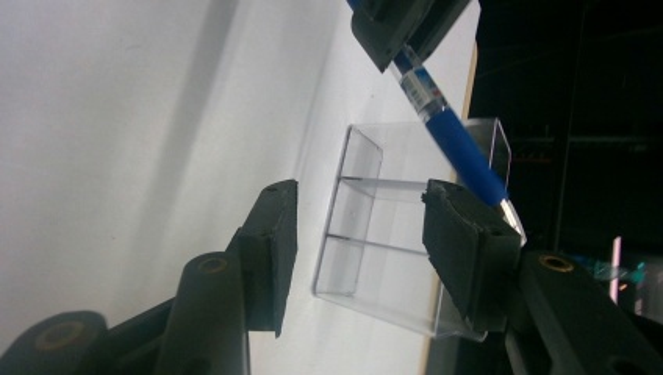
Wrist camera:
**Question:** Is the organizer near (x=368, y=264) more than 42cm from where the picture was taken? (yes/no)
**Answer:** No.

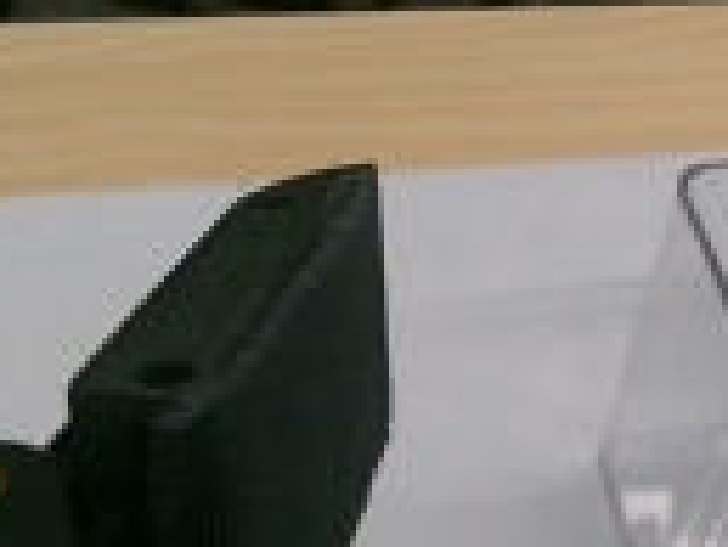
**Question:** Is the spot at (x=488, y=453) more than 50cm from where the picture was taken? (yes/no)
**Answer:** No.

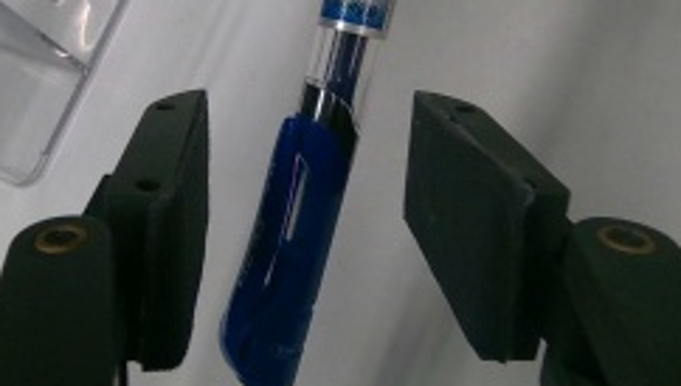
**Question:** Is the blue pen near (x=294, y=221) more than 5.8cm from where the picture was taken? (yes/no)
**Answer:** Yes.

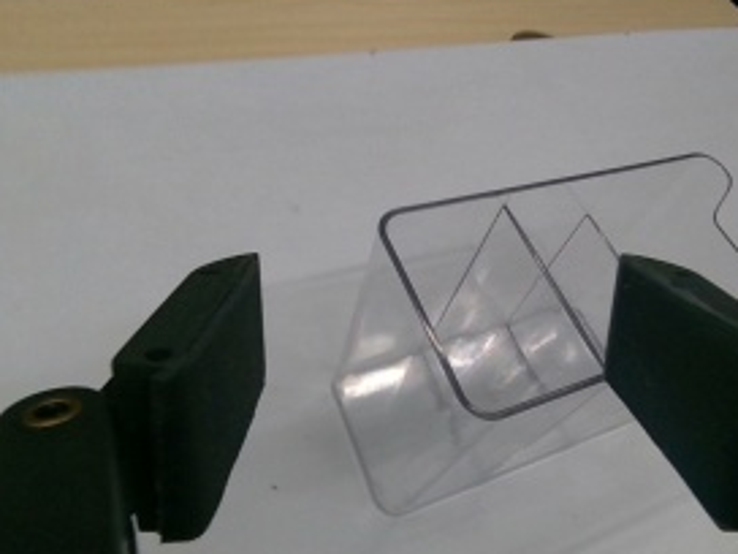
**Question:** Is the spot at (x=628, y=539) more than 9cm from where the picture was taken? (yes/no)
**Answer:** Yes.

